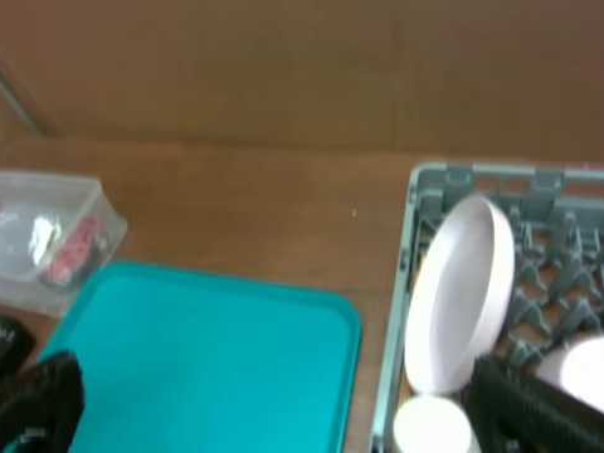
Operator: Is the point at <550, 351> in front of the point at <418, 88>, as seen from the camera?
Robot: Yes.
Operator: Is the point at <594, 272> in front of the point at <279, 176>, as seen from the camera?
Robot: Yes.
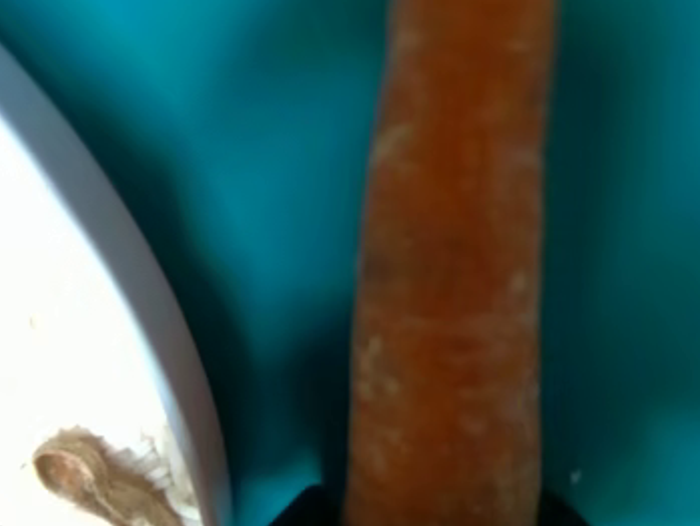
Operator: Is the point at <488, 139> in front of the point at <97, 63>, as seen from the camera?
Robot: Yes.
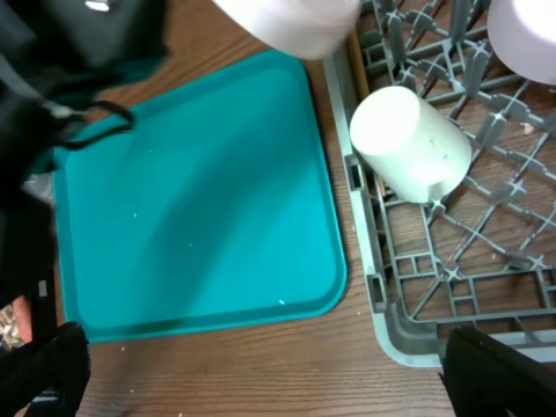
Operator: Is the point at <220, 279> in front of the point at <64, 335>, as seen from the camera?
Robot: No.
